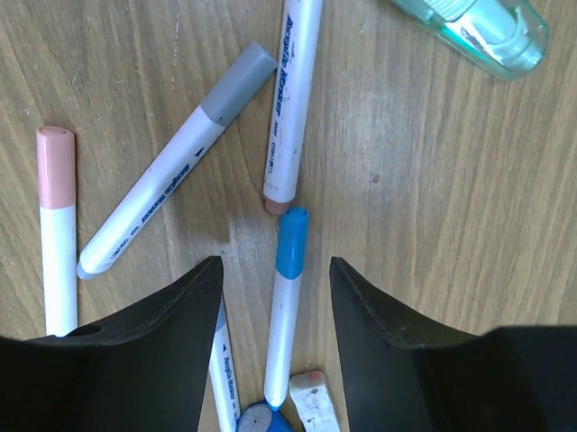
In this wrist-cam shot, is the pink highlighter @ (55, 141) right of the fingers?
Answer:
No.
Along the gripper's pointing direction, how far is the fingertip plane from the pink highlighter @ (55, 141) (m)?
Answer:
0.024
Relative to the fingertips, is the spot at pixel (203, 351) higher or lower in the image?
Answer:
Lower.
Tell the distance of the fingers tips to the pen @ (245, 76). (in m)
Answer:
0.075
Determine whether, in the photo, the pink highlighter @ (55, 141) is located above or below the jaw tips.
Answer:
Above.
